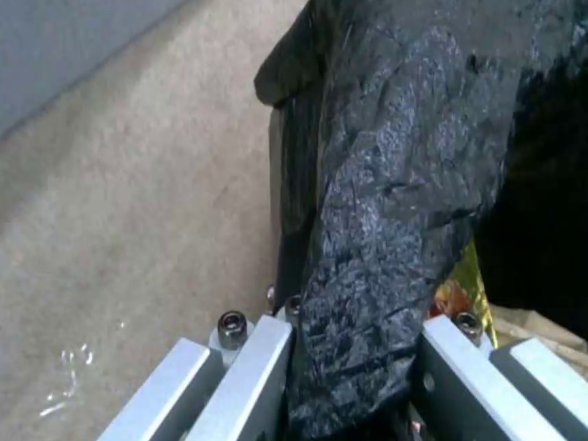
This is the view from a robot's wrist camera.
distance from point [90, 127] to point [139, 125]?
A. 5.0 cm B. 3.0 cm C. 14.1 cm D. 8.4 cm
A
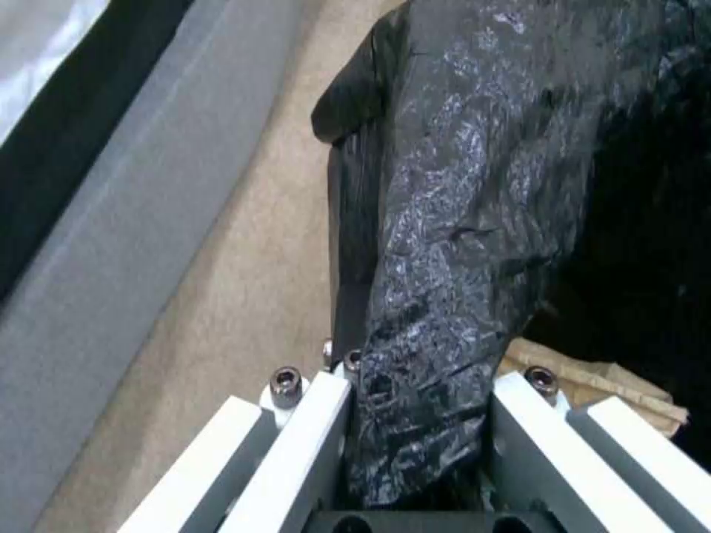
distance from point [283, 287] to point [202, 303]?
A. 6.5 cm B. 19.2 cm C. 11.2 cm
C
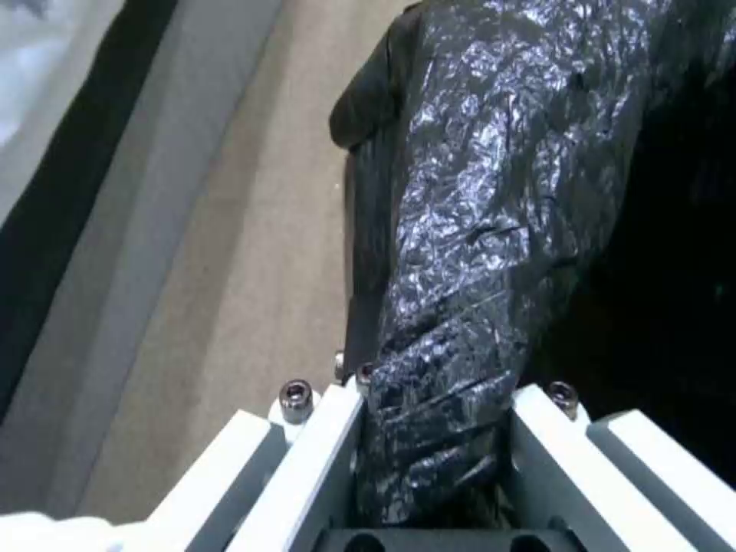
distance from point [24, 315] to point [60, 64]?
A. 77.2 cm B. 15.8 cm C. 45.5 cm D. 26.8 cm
B
